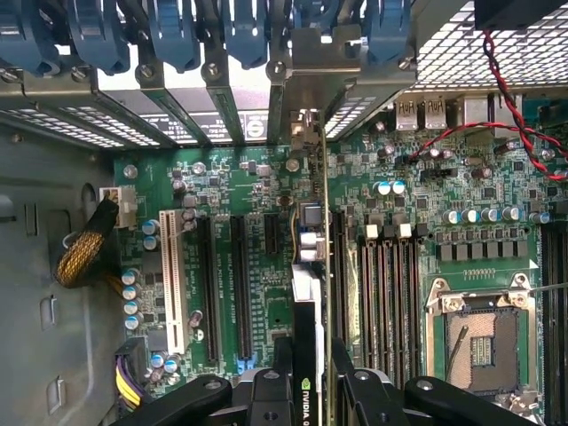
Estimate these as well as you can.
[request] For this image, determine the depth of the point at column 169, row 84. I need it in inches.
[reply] 4 in
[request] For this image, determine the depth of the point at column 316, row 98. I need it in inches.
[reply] 5 in
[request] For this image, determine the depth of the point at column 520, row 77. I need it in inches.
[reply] 7 in
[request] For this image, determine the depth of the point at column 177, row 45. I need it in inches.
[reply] 4 in
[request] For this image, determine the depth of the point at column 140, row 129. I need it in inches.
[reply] 6 in
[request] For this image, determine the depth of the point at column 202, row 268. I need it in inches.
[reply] 9 in
